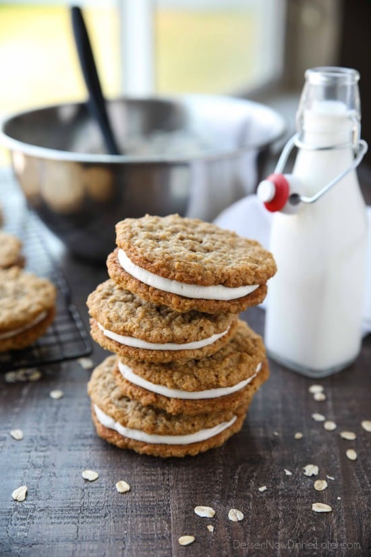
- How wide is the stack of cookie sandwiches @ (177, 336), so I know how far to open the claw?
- approximately 9.1cm
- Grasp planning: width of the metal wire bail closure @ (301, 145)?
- approximately 3.8cm
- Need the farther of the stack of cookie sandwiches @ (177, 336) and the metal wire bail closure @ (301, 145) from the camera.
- the metal wire bail closure
